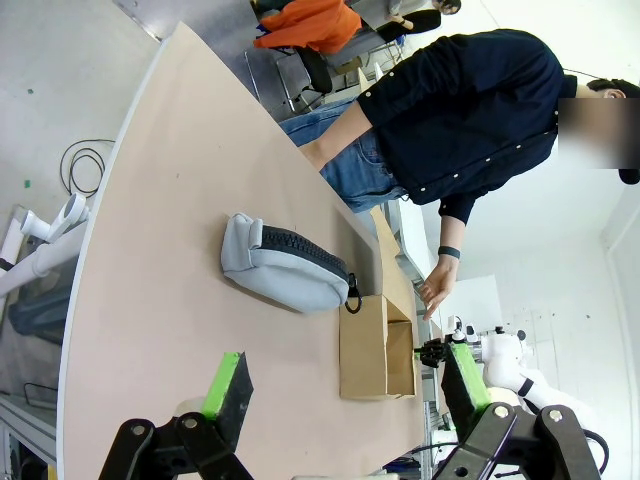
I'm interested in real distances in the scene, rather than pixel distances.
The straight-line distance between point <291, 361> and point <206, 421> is 0.410 meters.
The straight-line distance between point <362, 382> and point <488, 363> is 0.546 meters.
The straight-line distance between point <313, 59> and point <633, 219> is 2.976 meters.
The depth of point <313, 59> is 2.172 meters.
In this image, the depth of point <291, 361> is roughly 0.490 meters.
